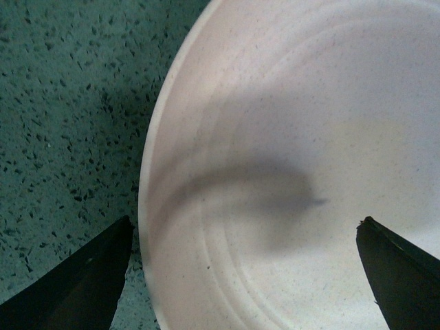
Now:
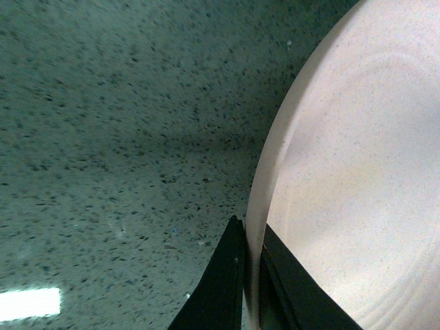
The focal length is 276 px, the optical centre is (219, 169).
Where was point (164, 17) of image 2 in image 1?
out of view
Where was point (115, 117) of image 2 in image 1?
out of view
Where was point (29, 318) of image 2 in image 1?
out of view
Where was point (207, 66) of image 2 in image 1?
[108, 32]
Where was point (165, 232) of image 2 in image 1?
hidden
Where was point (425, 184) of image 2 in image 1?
out of view
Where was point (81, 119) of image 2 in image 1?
out of view
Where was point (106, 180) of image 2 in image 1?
out of view
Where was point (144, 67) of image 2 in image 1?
[18, 48]
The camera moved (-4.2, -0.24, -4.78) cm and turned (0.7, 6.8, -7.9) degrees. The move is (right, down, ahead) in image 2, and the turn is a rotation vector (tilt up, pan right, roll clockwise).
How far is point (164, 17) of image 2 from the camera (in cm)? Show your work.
Same point in image 1: out of view, so can't triangulate
Estimated depth ≈ 14.3 cm
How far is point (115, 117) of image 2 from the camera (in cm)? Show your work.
Same point in image 1: out of view, so can't triangulate
Estimated depth ≈ 14.0 cm
